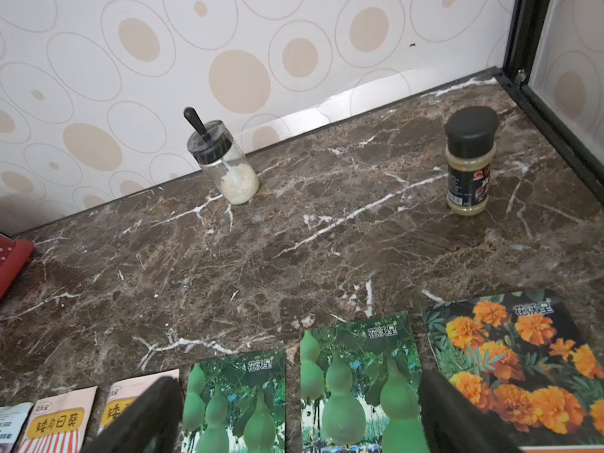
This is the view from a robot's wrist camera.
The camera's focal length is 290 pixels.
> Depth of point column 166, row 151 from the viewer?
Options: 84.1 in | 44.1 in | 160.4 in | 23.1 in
23.1 in
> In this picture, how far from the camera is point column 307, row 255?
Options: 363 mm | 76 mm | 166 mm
363 mm
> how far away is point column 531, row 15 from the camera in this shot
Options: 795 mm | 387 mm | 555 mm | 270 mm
387 mm
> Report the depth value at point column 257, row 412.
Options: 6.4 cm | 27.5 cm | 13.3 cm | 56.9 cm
27.5 cm
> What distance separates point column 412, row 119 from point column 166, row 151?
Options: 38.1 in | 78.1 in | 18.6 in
18.6 in
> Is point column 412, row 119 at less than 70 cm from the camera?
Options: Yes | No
Yes
